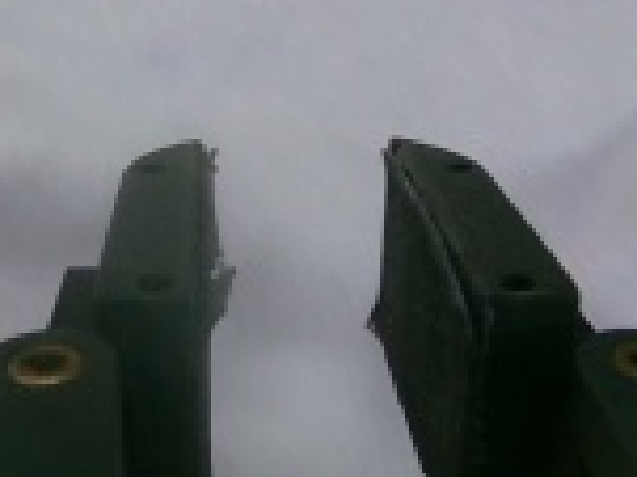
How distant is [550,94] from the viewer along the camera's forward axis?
21.2cm

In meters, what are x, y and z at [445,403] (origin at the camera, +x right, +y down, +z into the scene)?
(0.011, 0.014, 0.083)

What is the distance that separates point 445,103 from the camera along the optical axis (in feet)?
0.663

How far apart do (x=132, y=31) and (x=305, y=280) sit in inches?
2.49

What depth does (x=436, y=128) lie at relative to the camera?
0.197m

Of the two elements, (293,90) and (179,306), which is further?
(293,90)

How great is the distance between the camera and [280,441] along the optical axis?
0.152 meters

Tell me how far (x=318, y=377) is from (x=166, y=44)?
3.00 inches

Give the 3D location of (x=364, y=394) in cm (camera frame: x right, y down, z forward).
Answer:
(0.7, 2.6, 15.7)

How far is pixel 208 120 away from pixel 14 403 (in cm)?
12.0

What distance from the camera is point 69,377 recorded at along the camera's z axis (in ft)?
0.221

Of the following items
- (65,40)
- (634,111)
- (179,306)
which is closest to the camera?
(179,306)

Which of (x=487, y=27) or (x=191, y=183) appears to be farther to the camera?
(x=487, y=27)

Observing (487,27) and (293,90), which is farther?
(487,27)

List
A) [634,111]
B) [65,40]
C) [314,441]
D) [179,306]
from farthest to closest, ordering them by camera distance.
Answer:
[634,111] > [65,40] > [314,441] > [179,306]

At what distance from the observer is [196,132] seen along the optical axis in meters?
0.176

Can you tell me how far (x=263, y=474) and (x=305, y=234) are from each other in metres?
0.047

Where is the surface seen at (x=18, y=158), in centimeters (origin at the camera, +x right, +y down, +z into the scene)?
(-5.3, -1.4, 15.6)

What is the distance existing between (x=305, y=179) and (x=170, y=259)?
100mm

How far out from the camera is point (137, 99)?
0.175m

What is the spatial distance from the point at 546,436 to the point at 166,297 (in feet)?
0.109

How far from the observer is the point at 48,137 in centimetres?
16.1

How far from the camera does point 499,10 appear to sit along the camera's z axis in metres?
0.224
